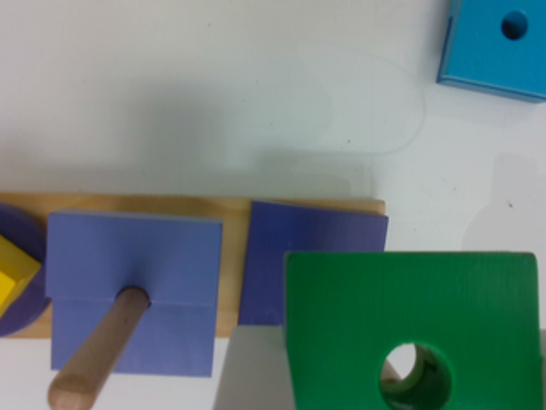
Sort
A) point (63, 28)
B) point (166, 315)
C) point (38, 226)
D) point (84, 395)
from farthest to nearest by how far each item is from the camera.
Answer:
point (63, 28) → point (38, 226) → point (166, 315) → point (84, 395)

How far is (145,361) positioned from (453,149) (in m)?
0.22

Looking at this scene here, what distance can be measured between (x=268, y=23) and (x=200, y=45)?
1.71 inches

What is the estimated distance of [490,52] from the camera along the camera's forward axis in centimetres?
30.7

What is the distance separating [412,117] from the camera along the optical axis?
330 mm

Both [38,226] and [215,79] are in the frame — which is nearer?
[38,226]

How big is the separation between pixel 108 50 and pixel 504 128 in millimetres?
249

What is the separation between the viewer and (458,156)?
335 mm

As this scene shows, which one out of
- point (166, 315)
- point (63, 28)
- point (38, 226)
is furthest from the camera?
point (63, 28)

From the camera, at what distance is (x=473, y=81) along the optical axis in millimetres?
310

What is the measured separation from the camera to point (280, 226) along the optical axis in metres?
0.30

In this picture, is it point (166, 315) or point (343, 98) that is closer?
point (166, 315)

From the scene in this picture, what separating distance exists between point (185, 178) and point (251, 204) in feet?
0.16

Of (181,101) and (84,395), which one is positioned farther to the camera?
(181,101)

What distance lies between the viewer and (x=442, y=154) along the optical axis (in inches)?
13.14

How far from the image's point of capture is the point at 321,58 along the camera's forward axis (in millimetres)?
323

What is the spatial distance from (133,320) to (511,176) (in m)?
0.25

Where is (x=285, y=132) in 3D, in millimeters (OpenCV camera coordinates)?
(7, -45, 325)

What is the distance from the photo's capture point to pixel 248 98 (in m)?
0.32

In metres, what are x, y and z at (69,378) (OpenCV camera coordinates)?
(-0.057, 0.048, 0.147)

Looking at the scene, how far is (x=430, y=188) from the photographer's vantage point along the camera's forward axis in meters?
0.34

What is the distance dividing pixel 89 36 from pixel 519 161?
0.908 feet

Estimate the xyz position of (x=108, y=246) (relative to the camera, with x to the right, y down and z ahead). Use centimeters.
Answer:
(-7.4, 1.9, 23.3)
